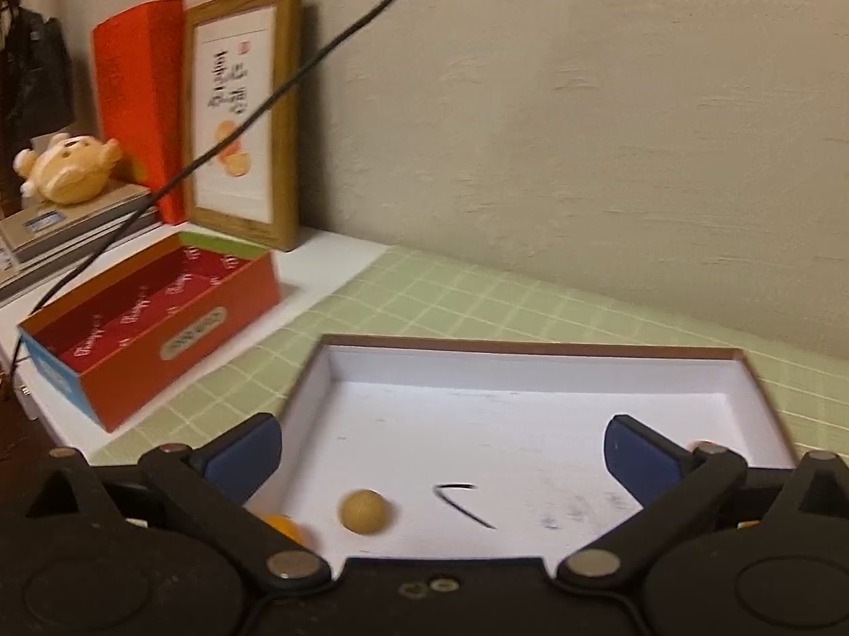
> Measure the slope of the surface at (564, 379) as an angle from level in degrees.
83
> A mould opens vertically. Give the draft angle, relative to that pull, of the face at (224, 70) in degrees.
10
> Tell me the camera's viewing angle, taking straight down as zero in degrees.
56
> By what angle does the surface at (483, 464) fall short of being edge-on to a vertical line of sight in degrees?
88
